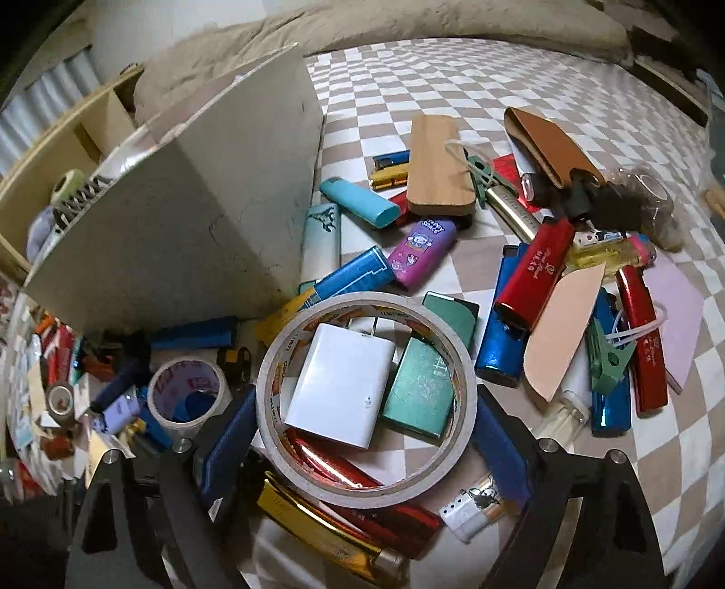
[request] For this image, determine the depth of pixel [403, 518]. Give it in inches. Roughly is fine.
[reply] roughly 3 inches
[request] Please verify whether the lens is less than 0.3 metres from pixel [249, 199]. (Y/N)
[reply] Y
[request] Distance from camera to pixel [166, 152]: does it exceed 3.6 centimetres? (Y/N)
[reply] Y
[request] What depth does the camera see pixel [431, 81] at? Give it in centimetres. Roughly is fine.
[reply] roughly 32 centimetres
